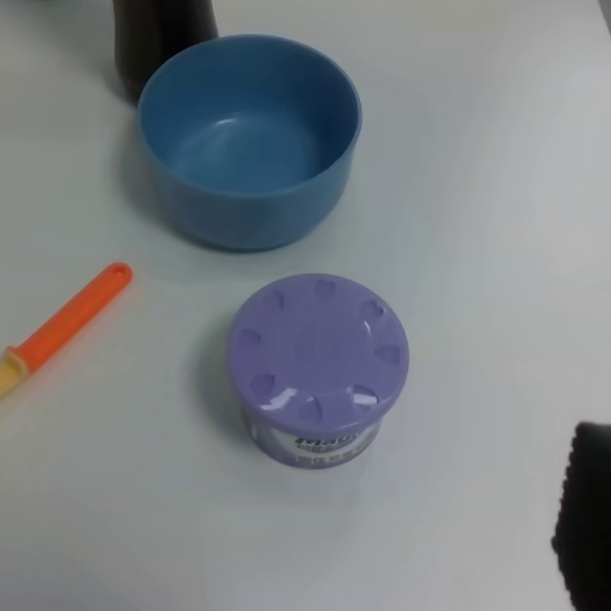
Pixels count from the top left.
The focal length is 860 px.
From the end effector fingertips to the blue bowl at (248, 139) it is 39 cm.
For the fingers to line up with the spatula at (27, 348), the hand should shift 10 cm to the left.
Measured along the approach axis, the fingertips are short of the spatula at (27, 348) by 27 cm.
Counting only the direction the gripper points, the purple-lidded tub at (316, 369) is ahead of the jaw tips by 21 cm.
